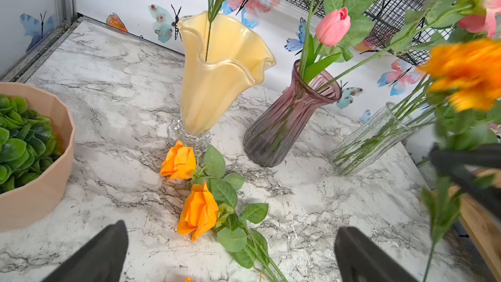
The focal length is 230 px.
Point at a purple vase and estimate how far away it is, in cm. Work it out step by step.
Pixel: (273, 133)
Edges: (258, 164), (324, 71)
Span in pixels = √((324 − 258)² + (164 − 71)²) = 114 px
Physical span ≈ 21.9 cm
Depth = focal length × physical span ÷ span in pixels = 230 × 21.9 ÷ 114 = 44.2 cm
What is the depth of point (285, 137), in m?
0.440
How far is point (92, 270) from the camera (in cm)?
7.6
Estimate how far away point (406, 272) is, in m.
0.069
